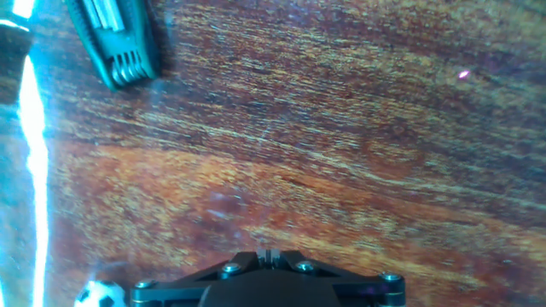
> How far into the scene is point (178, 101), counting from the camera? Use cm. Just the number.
28.0
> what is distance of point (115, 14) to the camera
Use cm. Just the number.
25.4
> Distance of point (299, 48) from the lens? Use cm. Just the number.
27.3
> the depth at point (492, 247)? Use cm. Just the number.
28.7
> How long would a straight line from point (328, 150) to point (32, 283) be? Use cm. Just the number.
25.2
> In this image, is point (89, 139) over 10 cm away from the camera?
Yes.
